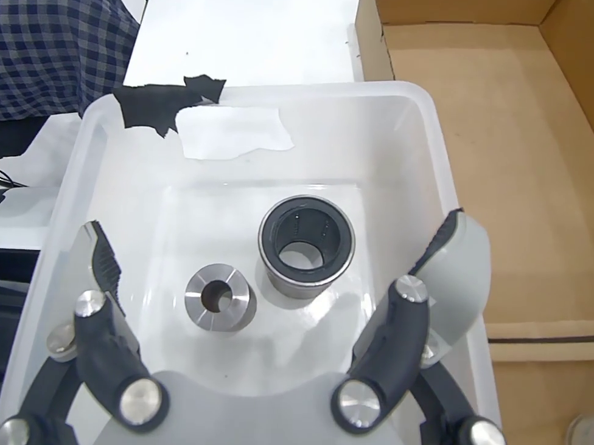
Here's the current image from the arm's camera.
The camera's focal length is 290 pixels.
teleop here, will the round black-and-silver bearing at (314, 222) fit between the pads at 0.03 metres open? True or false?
false
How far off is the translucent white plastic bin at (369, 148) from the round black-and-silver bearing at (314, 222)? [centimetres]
7.0 centimetres
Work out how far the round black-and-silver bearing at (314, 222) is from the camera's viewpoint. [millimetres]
178 millimetres
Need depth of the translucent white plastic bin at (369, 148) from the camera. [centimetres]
20.1 centimetres
